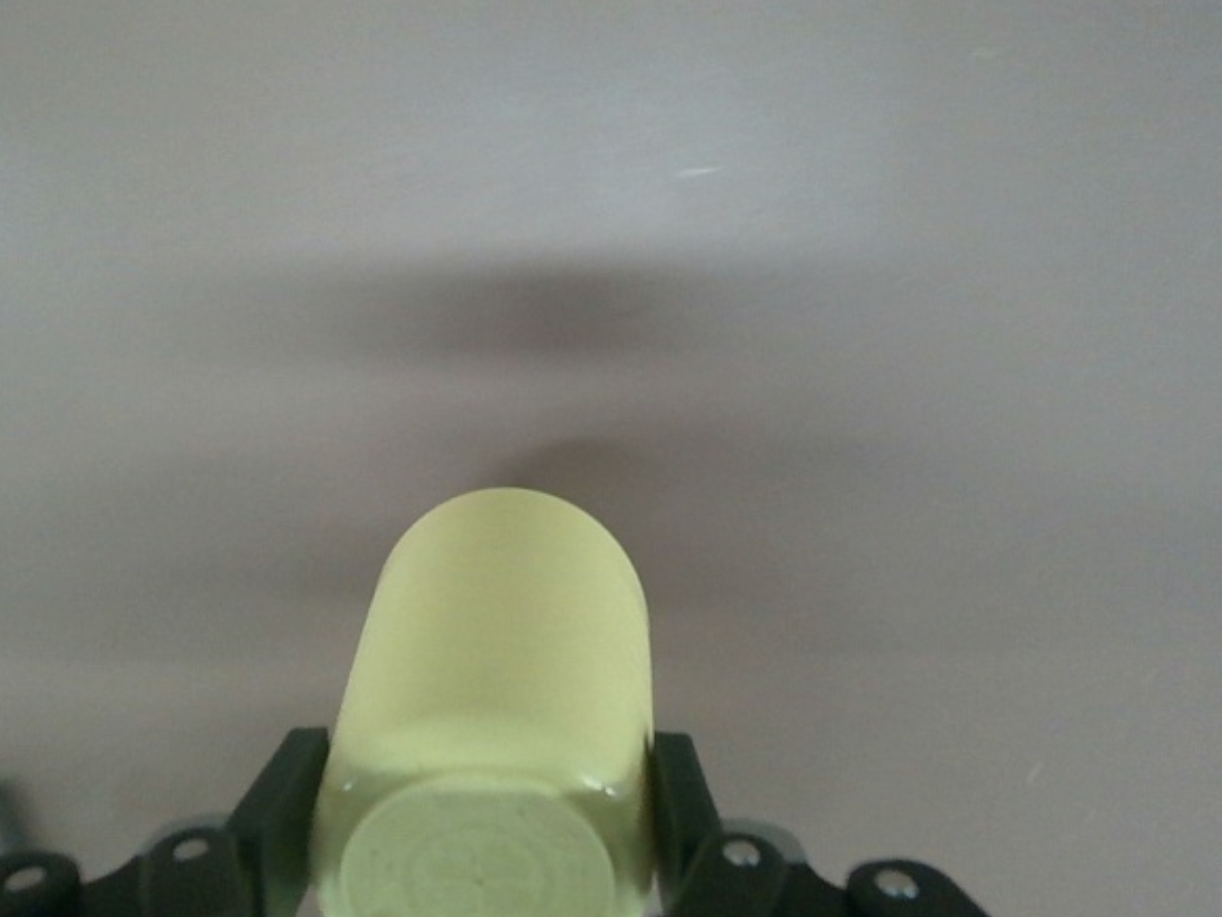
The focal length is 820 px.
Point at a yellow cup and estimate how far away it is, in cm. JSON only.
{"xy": [486, 846], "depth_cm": 12.6}
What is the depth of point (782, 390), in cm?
27.4
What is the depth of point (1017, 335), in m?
0.27
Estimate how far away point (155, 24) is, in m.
0.25
